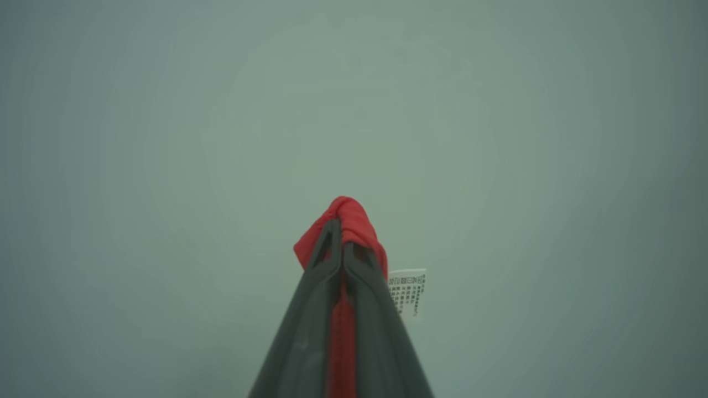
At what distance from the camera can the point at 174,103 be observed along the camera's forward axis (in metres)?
0.42

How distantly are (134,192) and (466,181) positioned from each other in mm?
559

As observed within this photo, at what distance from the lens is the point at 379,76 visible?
1.377 feet

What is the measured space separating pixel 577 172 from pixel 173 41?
72.8cm

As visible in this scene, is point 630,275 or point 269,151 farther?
point 630,275

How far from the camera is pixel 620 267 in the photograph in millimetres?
524

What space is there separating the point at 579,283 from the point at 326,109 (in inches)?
22.44

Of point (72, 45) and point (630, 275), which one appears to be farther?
point (630, 275)

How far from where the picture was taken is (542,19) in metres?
0.43

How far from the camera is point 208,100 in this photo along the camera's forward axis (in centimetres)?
42.0

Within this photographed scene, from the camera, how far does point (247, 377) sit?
1.622 feet

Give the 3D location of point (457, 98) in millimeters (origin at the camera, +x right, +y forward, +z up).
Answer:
(170, 444, 204)

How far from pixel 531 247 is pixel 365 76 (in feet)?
1.36

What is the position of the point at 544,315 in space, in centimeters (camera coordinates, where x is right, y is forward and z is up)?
(34.2, 47.8, -17.2)

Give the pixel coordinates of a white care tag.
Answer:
(406,290)

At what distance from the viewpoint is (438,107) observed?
0.44 metres

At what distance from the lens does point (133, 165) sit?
0.43 meters
